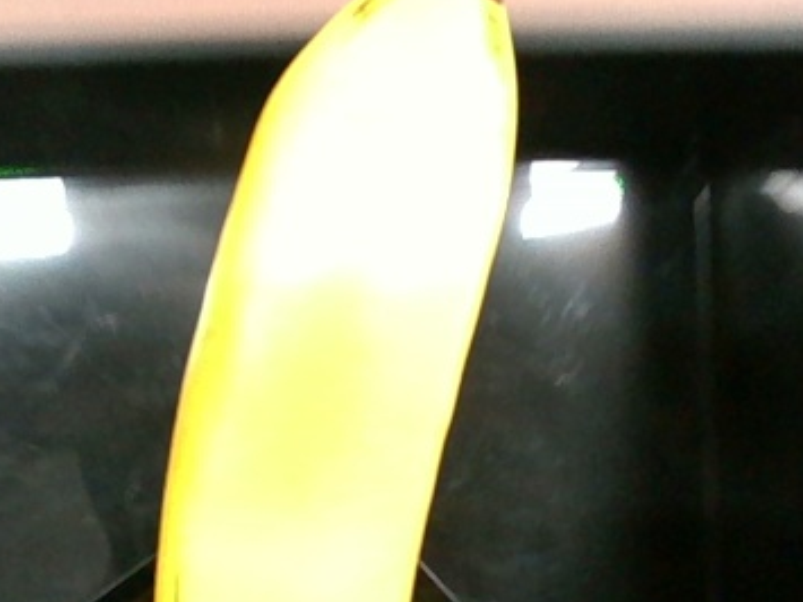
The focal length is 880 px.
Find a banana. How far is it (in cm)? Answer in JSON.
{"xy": [363, 227], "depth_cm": 10.8}
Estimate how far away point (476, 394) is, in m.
0.240
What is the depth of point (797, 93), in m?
0.185
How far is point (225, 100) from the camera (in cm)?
18.1
